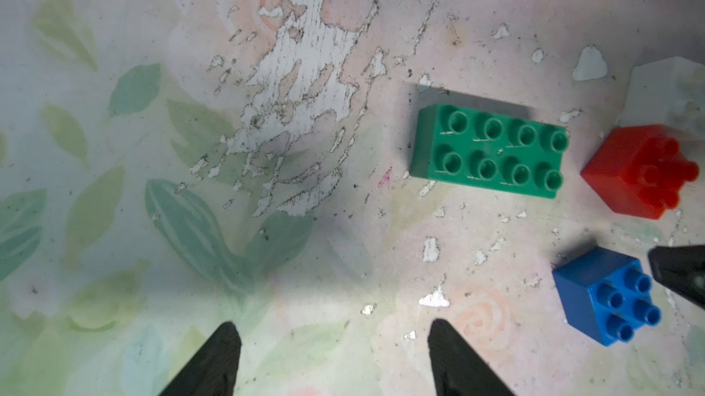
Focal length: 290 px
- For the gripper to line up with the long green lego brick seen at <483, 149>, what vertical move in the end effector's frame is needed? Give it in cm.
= up 4
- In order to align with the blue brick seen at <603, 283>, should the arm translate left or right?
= right
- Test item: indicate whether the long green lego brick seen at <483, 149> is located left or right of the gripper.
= right
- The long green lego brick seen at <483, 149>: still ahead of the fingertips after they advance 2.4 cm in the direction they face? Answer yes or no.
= yes
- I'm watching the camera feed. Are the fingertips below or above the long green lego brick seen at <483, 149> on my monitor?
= below
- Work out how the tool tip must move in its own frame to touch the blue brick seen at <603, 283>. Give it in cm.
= right 13, down 2, forward 4
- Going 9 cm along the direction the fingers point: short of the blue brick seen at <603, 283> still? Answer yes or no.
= no
